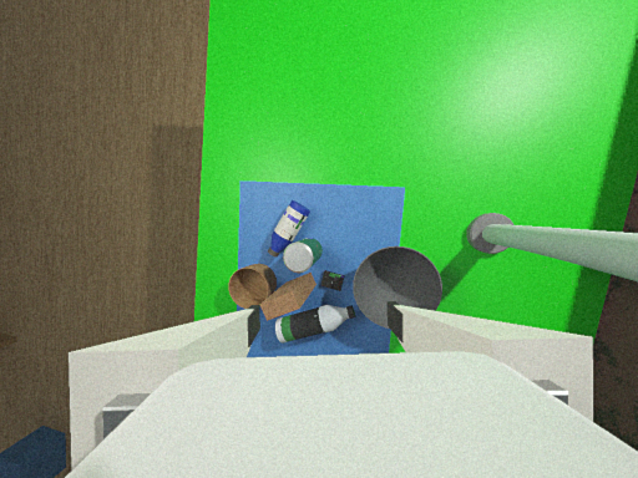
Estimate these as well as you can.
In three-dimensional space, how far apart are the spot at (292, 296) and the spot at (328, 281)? 6.4 inches
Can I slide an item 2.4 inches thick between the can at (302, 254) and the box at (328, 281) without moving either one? No
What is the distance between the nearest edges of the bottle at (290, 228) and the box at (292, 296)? 2.8 inches
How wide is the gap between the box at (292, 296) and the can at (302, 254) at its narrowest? 1.0 inches
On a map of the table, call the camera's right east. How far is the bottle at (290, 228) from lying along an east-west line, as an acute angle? 58 degrees
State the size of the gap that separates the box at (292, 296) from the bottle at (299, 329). 1.8 inches
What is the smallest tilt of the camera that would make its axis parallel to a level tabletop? 78 degrees
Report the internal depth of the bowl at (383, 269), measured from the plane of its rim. 3.4 inches
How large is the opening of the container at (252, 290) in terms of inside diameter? 4.0 inches
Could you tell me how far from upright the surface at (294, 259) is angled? 90 degrees
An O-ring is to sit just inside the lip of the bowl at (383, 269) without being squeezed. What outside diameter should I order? 6.9 inches
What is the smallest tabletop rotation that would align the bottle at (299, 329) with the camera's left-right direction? 19 degrees
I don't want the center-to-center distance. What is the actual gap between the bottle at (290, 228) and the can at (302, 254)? 0.6 inches
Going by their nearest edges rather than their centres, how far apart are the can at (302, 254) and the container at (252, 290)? 3.3 inches
